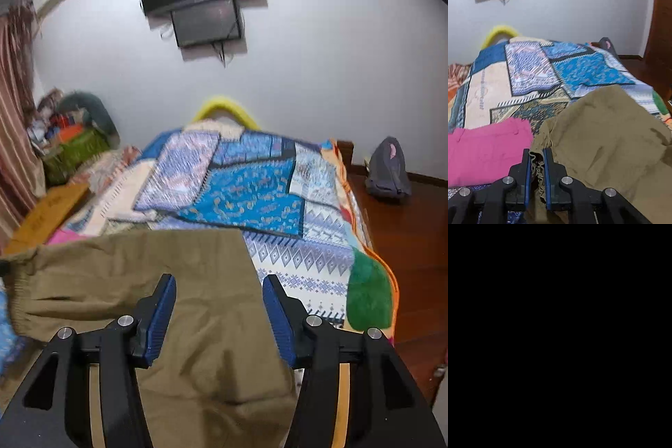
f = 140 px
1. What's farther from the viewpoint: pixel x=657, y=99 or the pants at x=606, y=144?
Pixel x=657, y=99.
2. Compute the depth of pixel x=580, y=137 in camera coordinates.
17.0 cm.
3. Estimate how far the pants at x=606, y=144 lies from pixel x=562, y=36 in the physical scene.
151.5 cm.
